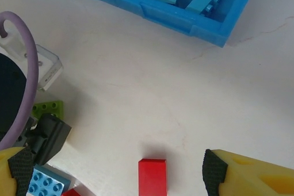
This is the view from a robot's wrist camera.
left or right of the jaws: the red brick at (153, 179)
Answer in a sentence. Aligning the TCP with the red brick at (153, 179) requires a shift to the right.
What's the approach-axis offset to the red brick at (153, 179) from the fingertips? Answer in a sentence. Ignoring sideways offset, the red brick at (153, 179) is ahead of the fingertips along the gripper's pointing direction by 0.109 metres.
